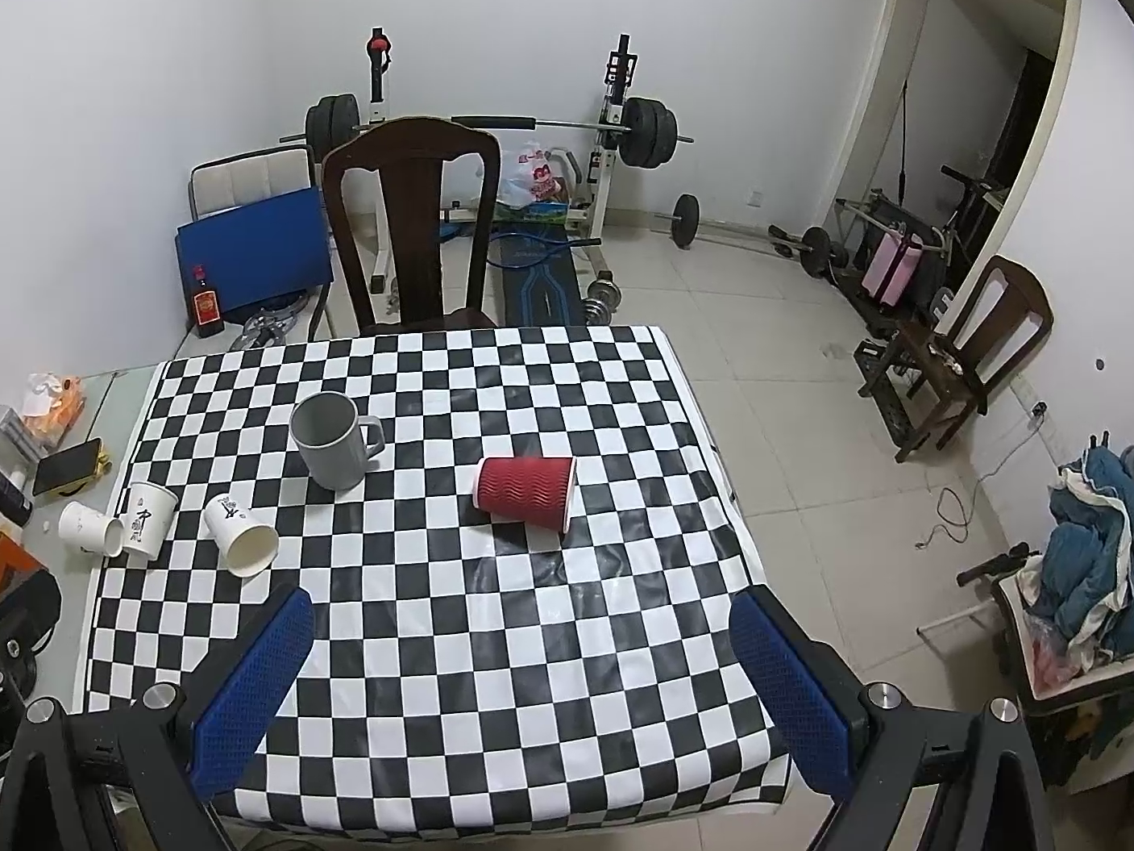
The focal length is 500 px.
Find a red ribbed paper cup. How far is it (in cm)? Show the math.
Position in the image: (525, 494)
Opposite edges: (473, 480), (571, 497)
Size in the image = sqrt((571 - 473)**2 + (497 - 480)**2) = 99 px
Physical size ~ 10.8 cm
Distance from the camera = focal length * physical size / size in the image = 500 * 10.8 / 99 = 54.5 cm
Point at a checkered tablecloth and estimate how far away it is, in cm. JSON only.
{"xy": [445, 623], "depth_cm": 49.8}
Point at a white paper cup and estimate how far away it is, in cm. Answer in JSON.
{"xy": [241, 536], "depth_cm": 48.2}
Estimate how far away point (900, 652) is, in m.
1.134
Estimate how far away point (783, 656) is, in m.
0.083
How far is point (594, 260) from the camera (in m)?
2.168
